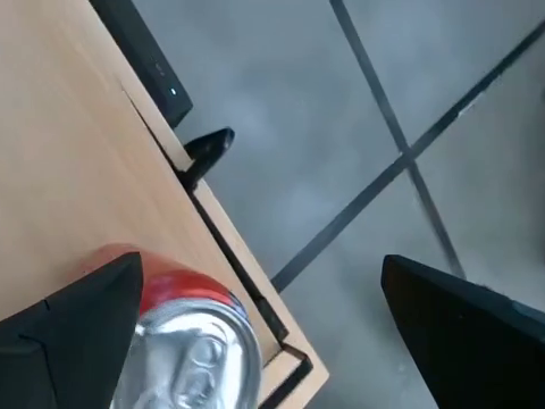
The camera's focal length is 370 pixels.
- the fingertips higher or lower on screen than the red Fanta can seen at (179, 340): higher
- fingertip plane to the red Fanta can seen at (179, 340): 0.043 metres
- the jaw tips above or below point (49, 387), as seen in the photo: above
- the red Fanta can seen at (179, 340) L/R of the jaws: left
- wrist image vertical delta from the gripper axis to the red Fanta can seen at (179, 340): 0.064 metres down
